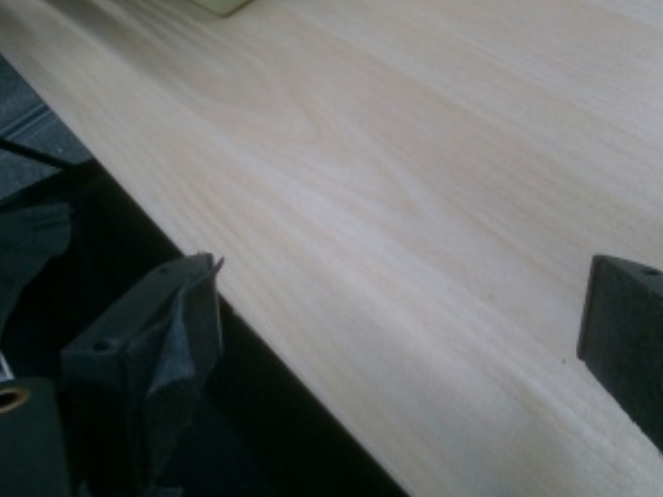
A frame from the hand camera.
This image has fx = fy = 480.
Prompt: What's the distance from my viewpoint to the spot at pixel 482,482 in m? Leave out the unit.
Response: 0.117

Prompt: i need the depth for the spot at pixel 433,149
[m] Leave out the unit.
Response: 0.171

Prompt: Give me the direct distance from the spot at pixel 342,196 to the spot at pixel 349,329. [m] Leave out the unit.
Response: 0.049

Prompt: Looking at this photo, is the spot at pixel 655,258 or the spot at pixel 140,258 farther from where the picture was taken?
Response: spot at pixel 140,258

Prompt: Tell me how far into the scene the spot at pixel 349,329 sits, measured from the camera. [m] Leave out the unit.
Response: 0.143

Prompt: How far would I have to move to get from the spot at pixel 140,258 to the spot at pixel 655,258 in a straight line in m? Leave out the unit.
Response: 0.265

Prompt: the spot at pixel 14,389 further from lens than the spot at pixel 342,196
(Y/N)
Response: N

